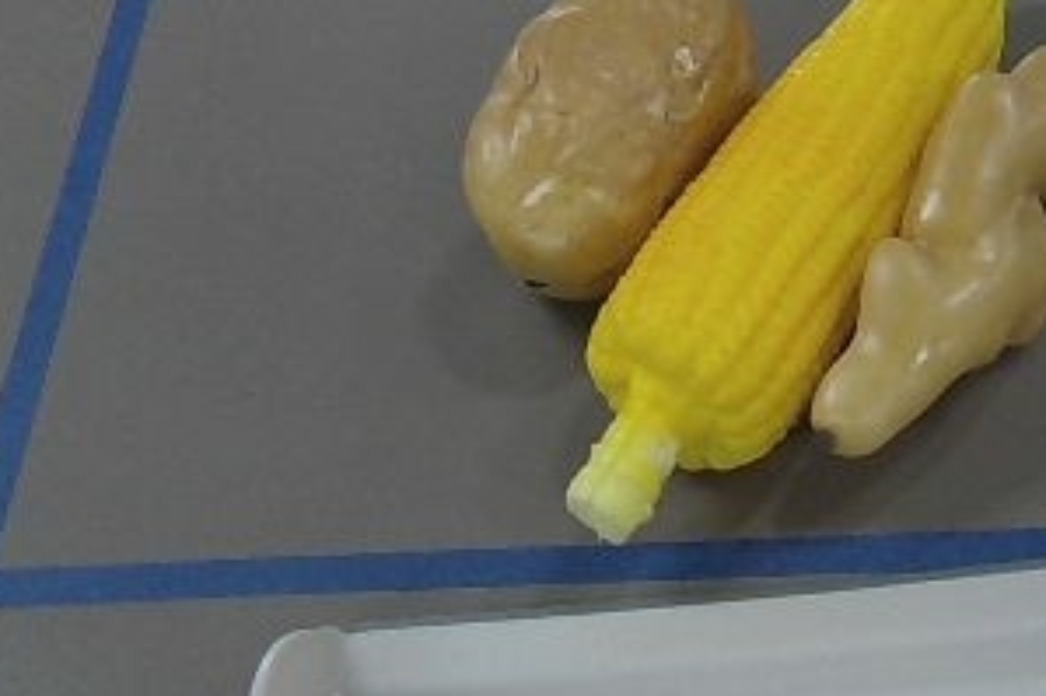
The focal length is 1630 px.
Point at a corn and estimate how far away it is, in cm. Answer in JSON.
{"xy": [715, 341], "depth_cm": 34.4}
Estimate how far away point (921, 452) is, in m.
0.38
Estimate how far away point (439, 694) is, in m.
0.34
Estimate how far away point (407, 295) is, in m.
0.41
